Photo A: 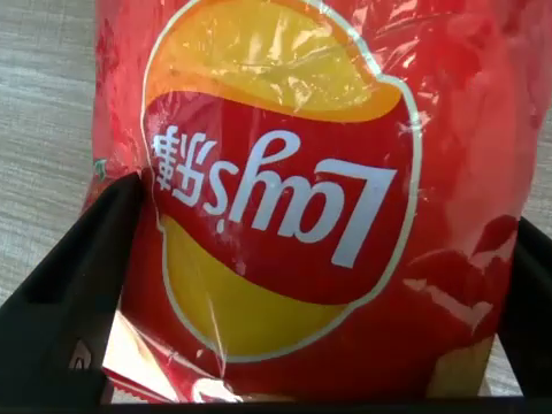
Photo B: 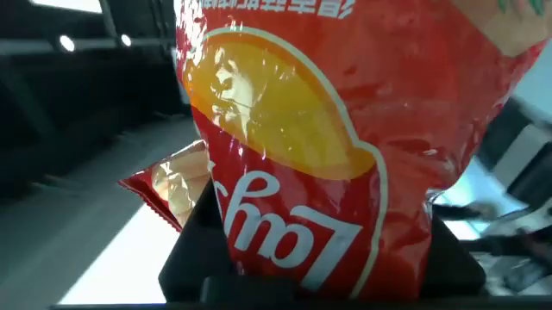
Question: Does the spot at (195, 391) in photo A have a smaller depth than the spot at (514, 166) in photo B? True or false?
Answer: True.

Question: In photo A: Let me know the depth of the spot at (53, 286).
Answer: Around 7.6 cm.

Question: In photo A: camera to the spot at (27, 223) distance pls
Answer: Around 17.5 cm.

